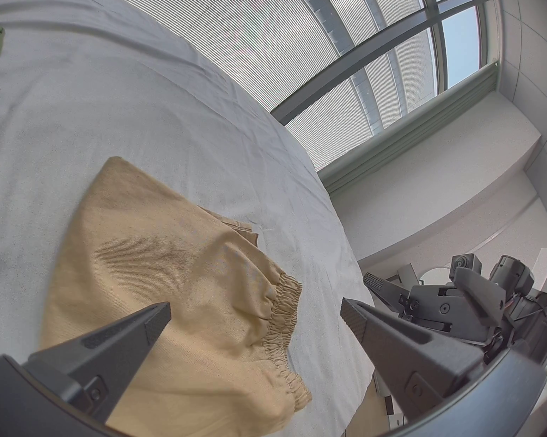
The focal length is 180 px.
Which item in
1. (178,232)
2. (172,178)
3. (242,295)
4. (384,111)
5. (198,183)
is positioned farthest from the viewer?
(384,111)

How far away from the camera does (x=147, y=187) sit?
139mm

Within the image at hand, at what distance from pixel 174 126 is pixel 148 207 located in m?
0.20

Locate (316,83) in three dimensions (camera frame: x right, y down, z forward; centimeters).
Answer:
(32.4, -94.3, 109.8)

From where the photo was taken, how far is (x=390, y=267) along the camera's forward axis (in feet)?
6.81

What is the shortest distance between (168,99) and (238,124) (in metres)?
0.26

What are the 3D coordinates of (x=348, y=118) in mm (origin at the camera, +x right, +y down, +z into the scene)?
(641, -823, 1356)

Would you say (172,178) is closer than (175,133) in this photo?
Yes

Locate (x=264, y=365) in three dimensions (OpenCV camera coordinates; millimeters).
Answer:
(-5, 146, 152)

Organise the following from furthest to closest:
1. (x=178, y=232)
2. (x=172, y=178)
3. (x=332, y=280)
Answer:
(x=332, y=280) > (x=172, y=178) > (x=178, y=232)

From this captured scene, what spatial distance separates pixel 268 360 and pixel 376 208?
77.49 inches

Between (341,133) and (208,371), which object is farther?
(341,133)

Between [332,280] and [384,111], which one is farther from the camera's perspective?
[384,111]

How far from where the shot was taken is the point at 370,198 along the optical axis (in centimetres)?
184.0

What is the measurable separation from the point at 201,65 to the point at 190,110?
449 mm

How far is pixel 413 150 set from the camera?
1.64 m

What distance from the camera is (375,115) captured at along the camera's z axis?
4.485ft

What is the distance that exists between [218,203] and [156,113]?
0.609ft

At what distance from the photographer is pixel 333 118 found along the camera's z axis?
1.34 m

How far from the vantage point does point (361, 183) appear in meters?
1.91

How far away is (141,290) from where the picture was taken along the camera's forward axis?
9.7cm

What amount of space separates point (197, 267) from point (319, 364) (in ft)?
0.96

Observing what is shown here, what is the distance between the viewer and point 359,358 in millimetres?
415
